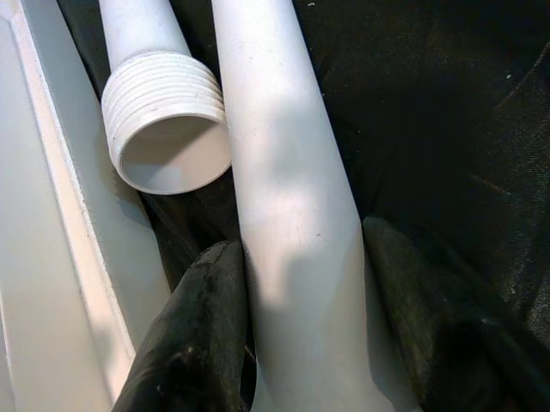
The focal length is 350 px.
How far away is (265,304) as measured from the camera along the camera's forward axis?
0.089 meters

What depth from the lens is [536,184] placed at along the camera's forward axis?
101 millimetres

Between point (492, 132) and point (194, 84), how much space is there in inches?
3.92

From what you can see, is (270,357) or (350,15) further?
(350,15)

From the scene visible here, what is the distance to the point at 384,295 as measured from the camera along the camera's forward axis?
0.083m

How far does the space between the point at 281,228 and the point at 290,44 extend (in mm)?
67

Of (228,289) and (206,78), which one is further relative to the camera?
(206,78)

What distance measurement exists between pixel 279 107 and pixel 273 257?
45mm

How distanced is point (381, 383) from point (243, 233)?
0.051 meters

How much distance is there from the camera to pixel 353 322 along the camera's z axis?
82 millimetres

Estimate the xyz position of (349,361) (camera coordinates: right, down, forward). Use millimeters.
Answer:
(17, 36, 79)

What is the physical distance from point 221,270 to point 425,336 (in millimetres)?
43

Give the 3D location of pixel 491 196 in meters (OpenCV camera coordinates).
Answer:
(0.065, -0.002, 0.104)

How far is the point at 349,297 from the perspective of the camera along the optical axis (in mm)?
84

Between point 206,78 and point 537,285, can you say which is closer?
point 537,285

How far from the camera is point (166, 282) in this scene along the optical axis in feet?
0.419

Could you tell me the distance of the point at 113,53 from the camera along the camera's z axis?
0.459ft

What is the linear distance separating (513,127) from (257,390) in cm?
10.8

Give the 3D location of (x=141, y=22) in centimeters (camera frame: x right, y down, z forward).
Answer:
(-5.4, -7.3, 13.9)

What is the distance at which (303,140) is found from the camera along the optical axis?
10.1 cm

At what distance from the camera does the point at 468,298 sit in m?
0.060
